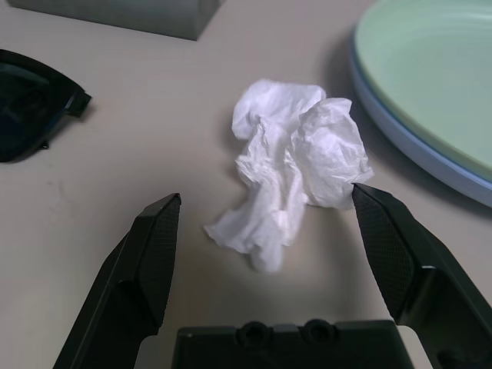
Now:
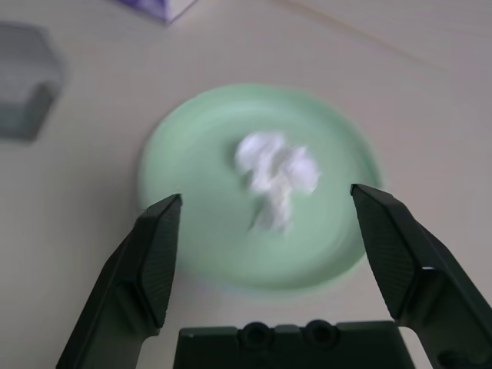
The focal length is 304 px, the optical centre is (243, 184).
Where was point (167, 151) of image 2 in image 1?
[370, 55]
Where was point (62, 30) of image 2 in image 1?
out of view
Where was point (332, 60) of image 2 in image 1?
out of view
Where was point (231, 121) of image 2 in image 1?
[437, 38]
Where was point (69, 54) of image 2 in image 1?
out of view
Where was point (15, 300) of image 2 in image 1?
[189, 195]
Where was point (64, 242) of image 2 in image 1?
[244, 141]
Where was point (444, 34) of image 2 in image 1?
out of view
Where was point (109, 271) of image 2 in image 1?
on the gripper
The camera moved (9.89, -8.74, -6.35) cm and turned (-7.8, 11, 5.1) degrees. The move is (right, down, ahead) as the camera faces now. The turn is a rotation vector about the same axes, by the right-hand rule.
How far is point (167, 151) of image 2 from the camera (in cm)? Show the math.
In image 1: (370, 55)
Lens distortion: small
Without the rotation = (370, 55) rotated by (7.8, -11, -5.1) degrees = (299, 3)
Shift in y = 3 - 151 = -148 px
Pixels from centre = 3 - 184 = -181 px
Depth = (focal length × move down - pixels from centre × move ahead) / shift = (304 × (-8.74) - (-181) × (-6.35)) / (-148) = (-2656.96 - 1149.35) / (-148) = -3806.31 / (-148) = 25.7 cm
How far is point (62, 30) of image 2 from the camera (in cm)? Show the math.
In image 1: out of view, so can't triangulate
Depth by eye ≈ 32.6 cm
